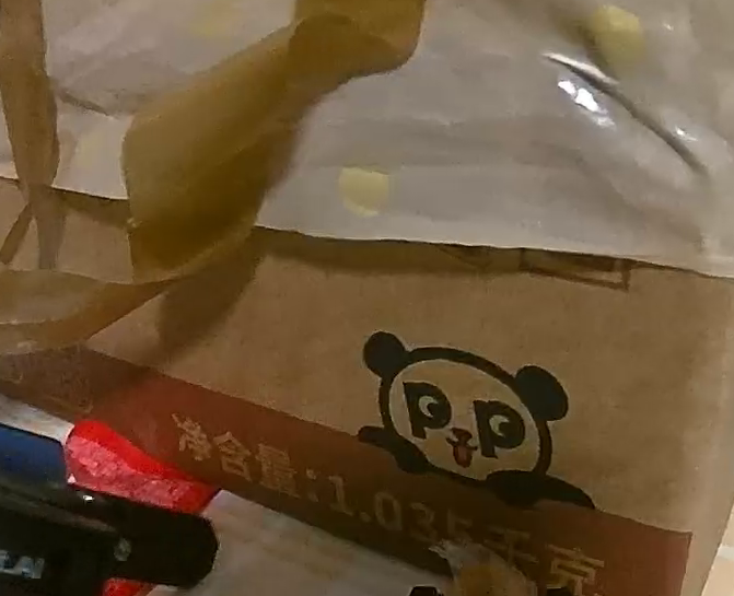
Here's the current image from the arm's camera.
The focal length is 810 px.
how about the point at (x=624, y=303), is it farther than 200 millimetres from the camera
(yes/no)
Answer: no
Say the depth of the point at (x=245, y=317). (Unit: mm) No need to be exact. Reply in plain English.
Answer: 192 millimetres.
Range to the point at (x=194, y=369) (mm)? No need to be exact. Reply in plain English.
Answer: Looks like 212 millimetres.
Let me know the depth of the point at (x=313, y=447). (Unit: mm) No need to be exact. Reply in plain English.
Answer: It's roughly 198 millimetres from the lens.
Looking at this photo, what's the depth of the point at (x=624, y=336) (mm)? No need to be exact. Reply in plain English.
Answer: About 137 millimetres.
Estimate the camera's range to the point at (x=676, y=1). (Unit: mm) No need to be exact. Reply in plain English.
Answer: Somewhere near 109 millimetres.
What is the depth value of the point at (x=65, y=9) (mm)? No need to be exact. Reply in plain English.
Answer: Approximately 185 millimetres.
